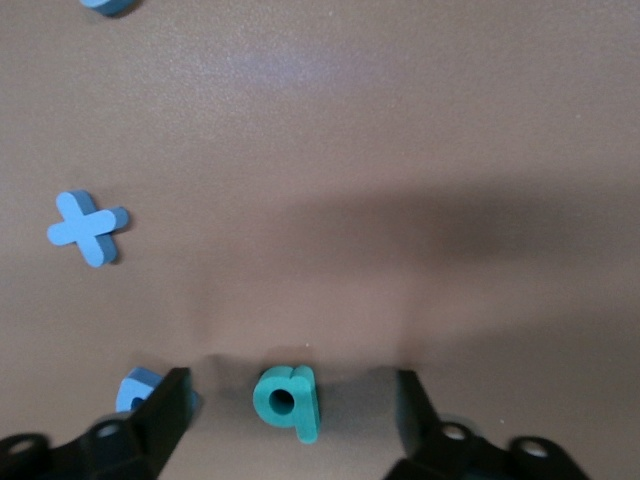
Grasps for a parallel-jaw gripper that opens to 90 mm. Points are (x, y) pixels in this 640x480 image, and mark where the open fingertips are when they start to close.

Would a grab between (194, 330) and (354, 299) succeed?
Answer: No

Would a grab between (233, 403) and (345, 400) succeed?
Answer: Yes

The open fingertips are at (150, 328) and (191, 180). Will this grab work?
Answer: No

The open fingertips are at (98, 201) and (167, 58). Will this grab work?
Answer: No

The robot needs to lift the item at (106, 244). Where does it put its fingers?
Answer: [[38, 198], [145, 251]]

